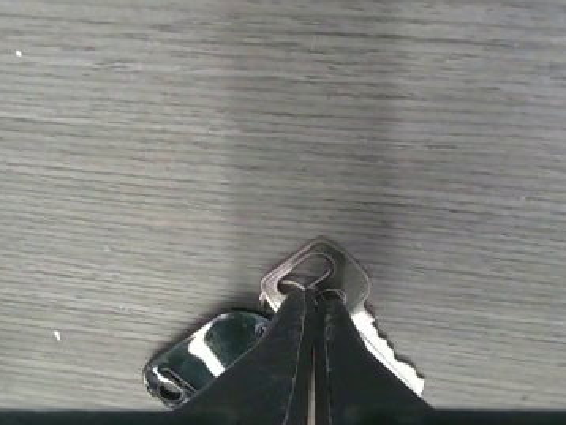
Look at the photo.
Give the 3D distance separating the spot at (479,0) and the spot at (252,357). In centimetres, please.
Answer:
The distance of the spot at (479,0) from the spot at (252,357) is about 7.7 cm.
Is the spot at (195,2) set back farther from the camera than the spot at (252,357)? Answer yes or no.
Answer:
yes
What is the distance between the spot at (195,2) and the spot at (410,147), measured point to point in centimetres?
Answer:
The spot at (195,2) and the spot at (410,147) sit about 5.2 cm from each other.
From this vantage point, how far off is the spot at (299,195) in centimetres?
Answer:
Relative to the camera, the spot at (299,195) sits at a depth of 14.0 cm.
Please report the distance between the lens and the spot at (535,225). In centimetres, please.
Answer:
The depth of the spot at (535,225) is 13.2 cm.
Judging by depth only, is the spot at (49,351) nearer to the viewer than the spot at (410,147)? Answer yes or no.
Answer:
no
